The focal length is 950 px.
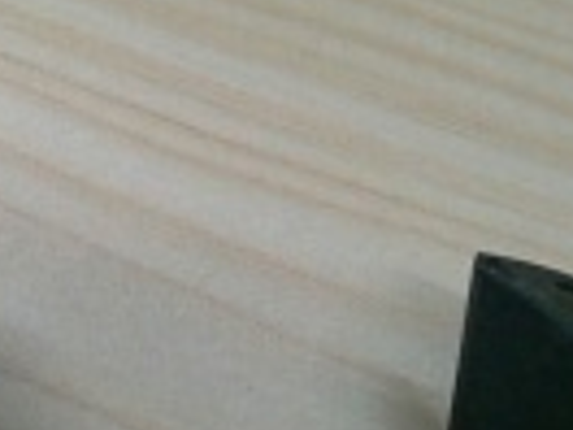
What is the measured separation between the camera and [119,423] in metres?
0.106

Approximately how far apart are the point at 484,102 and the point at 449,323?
0.119 ft

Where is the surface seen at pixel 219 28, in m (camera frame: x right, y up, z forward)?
(-0.010, 0.028, 0.142)

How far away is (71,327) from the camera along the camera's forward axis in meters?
0.112

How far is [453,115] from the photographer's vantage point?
0.457 ft

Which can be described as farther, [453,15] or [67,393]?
[453,15]

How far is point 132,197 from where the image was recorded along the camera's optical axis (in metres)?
0.123

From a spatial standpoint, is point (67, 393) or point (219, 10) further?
point (219, 10)

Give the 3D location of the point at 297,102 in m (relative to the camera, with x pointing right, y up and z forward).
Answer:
(0.001, 0.016, 0.136)

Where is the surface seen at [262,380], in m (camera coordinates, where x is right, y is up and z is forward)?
(-0.003, -0.019, 0.113)

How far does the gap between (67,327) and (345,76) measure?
0.183ft

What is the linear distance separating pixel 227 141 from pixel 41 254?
0.031 metres

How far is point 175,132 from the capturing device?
130 millimetres

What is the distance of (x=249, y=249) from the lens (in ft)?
0.400

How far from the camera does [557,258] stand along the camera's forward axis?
129 millimetres

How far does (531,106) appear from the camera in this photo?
0.143 metres

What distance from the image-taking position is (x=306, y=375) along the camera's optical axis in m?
0.114

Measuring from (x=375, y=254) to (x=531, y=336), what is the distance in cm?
4.1

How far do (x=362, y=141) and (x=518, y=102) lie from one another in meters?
0.024

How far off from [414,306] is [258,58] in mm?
43

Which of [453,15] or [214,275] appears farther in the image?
[453,15]
